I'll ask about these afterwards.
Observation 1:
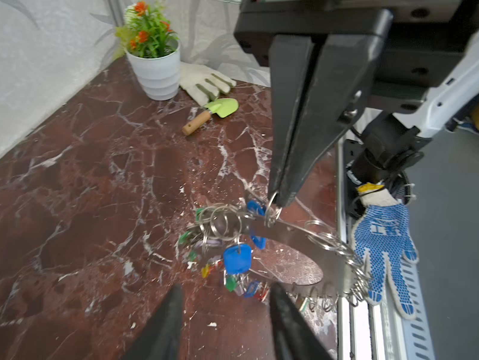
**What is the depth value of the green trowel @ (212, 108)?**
0.526 m.

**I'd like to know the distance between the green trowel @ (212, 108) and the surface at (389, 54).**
0.465 m.

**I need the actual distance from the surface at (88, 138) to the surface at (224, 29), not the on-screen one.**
0.477 m.

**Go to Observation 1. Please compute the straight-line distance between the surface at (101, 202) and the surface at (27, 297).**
0.162 m.

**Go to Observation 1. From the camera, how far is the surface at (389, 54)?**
0.099 m.

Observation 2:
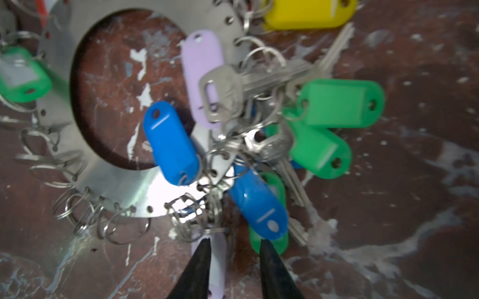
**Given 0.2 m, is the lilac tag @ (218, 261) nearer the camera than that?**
Yep.

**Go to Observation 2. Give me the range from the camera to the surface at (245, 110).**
0.089 m.

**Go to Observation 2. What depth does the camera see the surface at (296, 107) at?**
0.086 m.

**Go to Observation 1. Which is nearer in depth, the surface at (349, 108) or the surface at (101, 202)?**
The surface at (349, 108).

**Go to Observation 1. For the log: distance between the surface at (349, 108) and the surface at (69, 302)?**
0.415 m.

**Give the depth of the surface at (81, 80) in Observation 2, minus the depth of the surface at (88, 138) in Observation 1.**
-0.343 m.

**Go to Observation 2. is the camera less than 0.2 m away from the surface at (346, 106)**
Yep.

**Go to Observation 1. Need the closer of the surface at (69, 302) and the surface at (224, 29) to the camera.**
The surface at (69, 302).

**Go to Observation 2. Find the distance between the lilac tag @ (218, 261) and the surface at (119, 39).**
0.141 m.

